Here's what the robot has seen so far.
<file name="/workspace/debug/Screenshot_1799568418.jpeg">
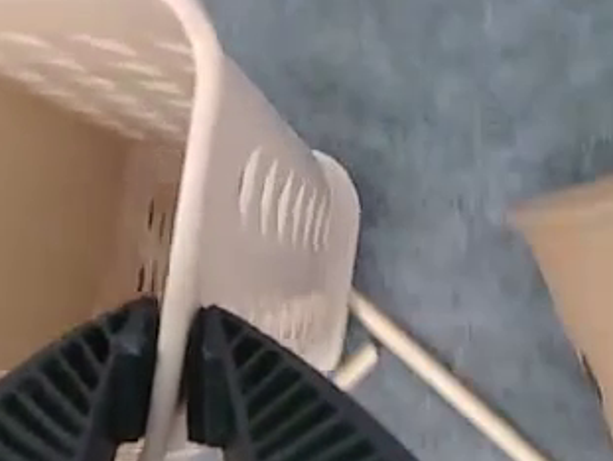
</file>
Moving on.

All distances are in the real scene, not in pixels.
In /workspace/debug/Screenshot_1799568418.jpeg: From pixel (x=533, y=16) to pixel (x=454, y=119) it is 3.9 cm.
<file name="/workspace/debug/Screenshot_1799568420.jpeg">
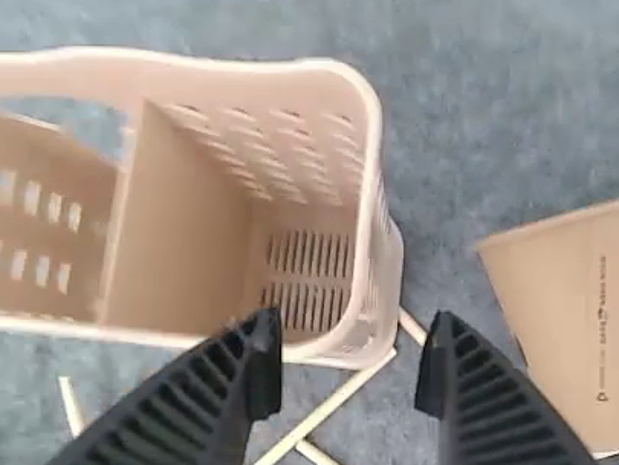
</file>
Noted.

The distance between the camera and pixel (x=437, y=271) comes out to 31.8 cm.
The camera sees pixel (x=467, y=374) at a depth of 11.6 cm.
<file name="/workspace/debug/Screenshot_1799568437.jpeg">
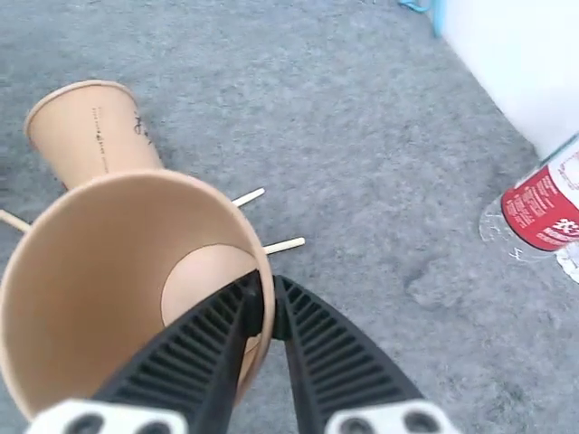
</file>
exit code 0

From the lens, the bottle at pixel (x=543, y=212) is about 28.7 cm away.
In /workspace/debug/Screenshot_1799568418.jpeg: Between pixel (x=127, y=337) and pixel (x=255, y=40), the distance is 18.5 cm.
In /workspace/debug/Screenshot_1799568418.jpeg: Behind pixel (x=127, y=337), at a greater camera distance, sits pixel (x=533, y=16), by 16.0 cm.
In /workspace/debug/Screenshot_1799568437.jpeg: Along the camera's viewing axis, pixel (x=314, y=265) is 30.0 cm out.
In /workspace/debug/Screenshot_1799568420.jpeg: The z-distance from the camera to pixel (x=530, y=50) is 32.9 cm.
